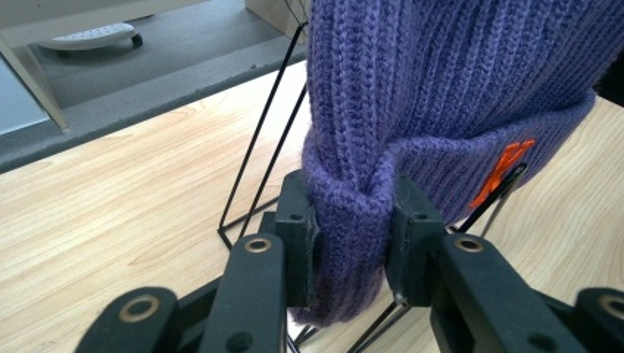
Input: quick q: point x=222, y=186 under 150 millimetres from the cam?
a: No
b: Yes
Output: a
Input: Give an estimate of the distance between point x=147, y=56 and point x=523, y=81.
a: 3151 millimetres
b: 1792 millimetres
Output: b
Input: Which has the larger depth value, point x=147, y=56 or point x=75, y=16?
a: point x=75, y=16
b: point x=147, y=56
Output: b
Input: How much distance separates the camera from point x=287, y=108?
a: 246 millimetres
b: 429 millimetres
Output: b
Input: farther from camera: point x=523, y=81 than point x=555, y=165?
a: Yes
b: No
Output: b
Input: What distance is point x=5, y=93 from the camera at?
a: 2143 millimetres
b: 494 millimetres
c: 1029 millimetres
d: 238 millimetres
Output: c
